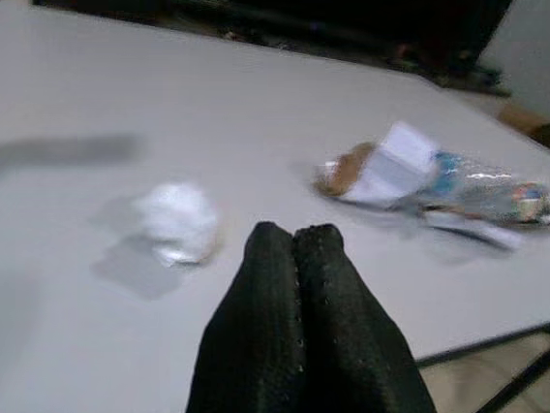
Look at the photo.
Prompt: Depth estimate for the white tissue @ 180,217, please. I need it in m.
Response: 0.24 m.

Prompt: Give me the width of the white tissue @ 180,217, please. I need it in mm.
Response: 44 mm.

